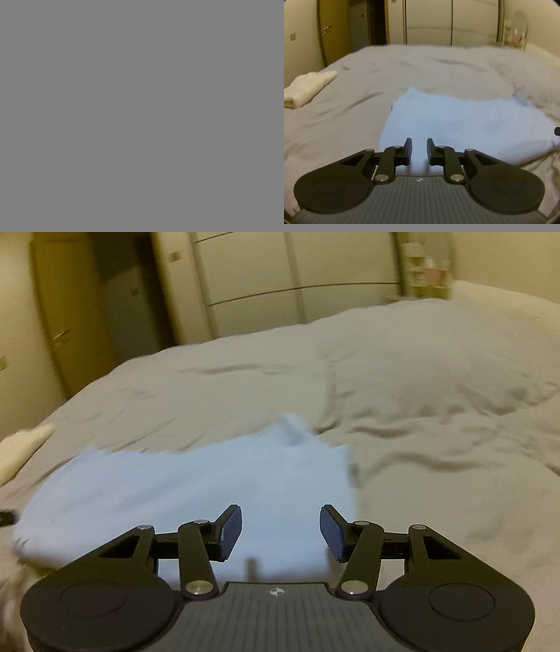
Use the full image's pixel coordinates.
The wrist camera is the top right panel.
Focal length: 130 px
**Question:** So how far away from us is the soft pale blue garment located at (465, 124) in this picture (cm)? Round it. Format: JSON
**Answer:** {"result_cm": 24}

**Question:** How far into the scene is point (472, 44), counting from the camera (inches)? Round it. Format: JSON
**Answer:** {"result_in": 73}

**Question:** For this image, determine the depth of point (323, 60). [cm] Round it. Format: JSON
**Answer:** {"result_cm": 130}

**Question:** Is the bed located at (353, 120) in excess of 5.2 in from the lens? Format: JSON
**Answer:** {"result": true}

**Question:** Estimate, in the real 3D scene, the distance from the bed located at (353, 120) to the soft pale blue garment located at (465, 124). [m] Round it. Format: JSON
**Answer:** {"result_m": 0.27}

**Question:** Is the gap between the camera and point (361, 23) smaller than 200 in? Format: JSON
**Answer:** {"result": true}

